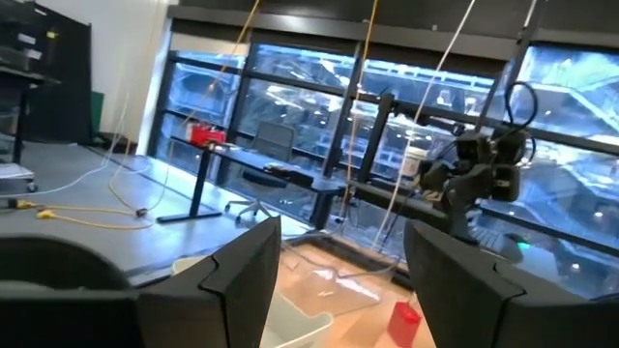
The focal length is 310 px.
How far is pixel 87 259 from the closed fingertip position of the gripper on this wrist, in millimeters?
170

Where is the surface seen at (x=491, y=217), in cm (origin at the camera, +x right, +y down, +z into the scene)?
(168.2, 37.4, 291.6)

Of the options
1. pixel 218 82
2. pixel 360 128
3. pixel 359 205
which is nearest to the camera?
pixel 359 205

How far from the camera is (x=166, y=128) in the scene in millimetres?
4659

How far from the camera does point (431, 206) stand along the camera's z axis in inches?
46.01

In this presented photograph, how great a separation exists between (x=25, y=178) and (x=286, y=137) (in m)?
2.350

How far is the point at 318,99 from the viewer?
367.9cm

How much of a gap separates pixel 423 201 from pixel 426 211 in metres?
0.139

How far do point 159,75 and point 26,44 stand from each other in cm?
219.4

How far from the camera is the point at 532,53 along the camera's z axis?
2.696m

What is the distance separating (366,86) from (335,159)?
0.857 meters

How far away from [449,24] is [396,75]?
2.139 feet

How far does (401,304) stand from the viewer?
54.1cm

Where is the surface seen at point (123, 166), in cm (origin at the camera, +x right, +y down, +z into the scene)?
(-240.6, -13.2, 395.7)

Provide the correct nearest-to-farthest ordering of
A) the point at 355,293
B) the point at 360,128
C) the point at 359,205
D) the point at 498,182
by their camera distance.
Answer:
1. the point at 498,182
2. the point at 355,293
3. the point at 359,205
4. the point at 360,128

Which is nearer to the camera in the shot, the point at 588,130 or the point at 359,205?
the point at 359,205

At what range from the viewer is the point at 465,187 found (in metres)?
0.530

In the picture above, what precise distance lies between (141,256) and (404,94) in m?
2.726

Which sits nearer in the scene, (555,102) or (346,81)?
(555,102)

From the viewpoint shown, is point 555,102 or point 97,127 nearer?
point 555,102

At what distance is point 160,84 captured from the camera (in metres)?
4.614

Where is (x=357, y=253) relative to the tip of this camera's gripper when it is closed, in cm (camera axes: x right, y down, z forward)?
(11.1, 18.7, 73.1)

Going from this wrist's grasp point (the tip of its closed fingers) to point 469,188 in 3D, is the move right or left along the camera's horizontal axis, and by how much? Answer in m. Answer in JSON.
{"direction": "right", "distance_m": 0.259}

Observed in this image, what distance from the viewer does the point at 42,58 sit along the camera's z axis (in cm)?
248.9

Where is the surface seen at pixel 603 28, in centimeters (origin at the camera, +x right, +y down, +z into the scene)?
(216.3, -110.7, 231.5)

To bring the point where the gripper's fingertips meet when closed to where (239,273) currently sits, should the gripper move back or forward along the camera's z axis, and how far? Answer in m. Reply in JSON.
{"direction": "back", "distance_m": 0.044}

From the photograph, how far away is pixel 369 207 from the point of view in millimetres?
1266
